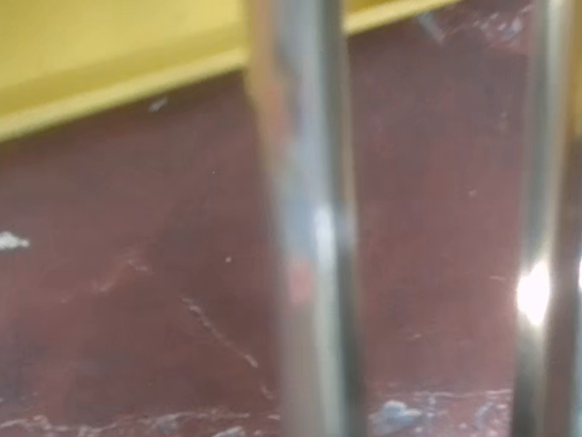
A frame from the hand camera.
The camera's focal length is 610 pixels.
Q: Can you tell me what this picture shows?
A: It is a blurry close-up of two shiny metallic bars in front of a dark reddish-brown surface with pale marks, with something yellow at the upper left.
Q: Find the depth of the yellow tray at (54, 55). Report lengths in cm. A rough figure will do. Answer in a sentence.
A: Its depth is about 14 cm.
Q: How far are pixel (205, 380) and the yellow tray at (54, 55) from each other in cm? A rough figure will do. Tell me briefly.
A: ~7 cm
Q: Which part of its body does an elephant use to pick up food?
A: An elephant uses its trunk to pick up food.
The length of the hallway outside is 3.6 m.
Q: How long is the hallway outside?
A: The hallway outside is 3.6 m long.
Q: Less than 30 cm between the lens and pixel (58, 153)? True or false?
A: true
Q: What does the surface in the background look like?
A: It is a dark reddish-brown surface with whitish streaks and specks.
